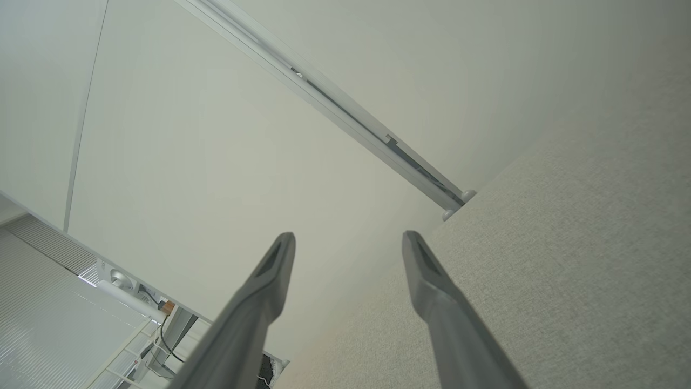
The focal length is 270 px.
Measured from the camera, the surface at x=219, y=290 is 102.5 centimetres away.
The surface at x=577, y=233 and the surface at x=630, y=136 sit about 11.4 centimetres from each other.
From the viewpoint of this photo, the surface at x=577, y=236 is 22.3 centimetres away.
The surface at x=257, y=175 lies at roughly 78.1 centimetres from the camera.
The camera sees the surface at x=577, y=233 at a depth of 22.5 centimetres.
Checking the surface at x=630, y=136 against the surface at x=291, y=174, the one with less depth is the surface at x=630, y=136.
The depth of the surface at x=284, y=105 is 67.9 centimetres.
